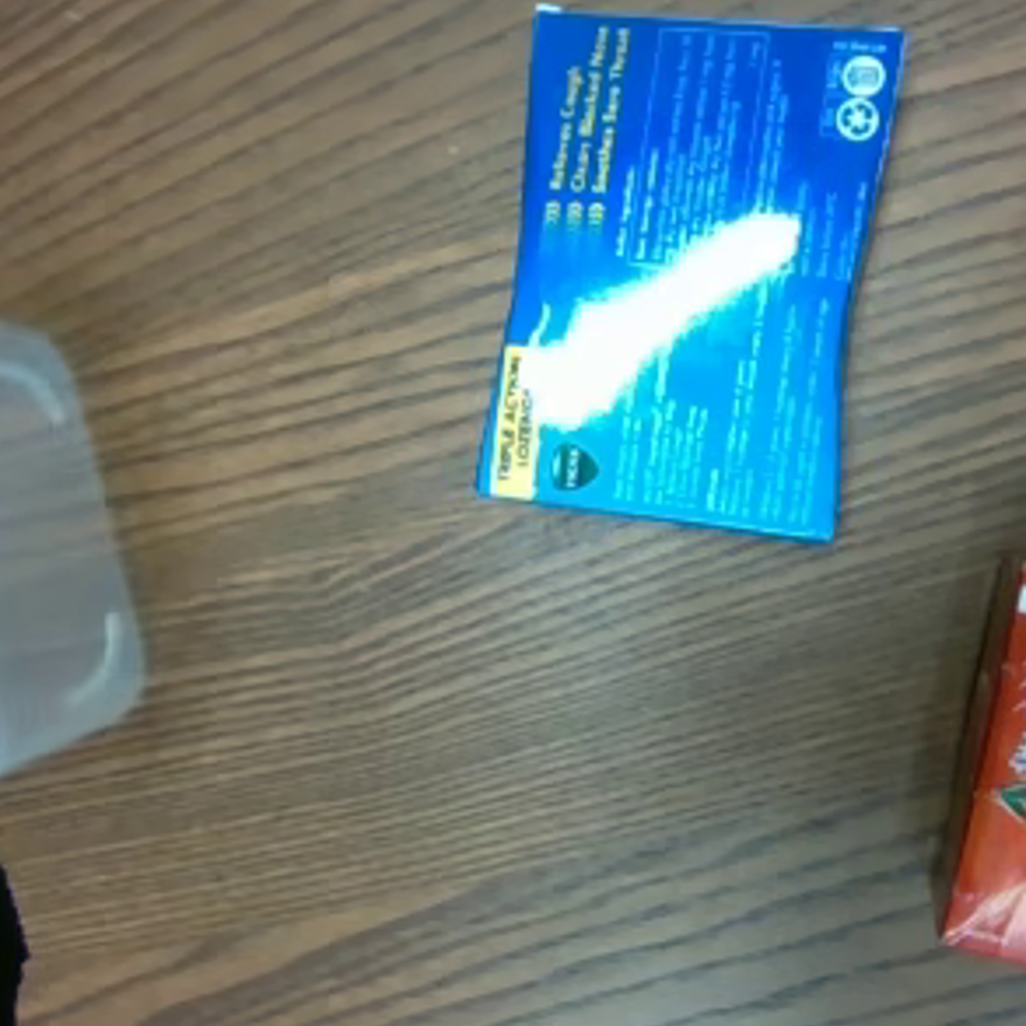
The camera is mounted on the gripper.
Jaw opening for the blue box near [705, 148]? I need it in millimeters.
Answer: 74mm or so.
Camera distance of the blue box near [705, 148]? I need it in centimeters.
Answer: Close to 24.8cm.
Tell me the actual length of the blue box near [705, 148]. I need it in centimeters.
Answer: Estimated 10.9cm.
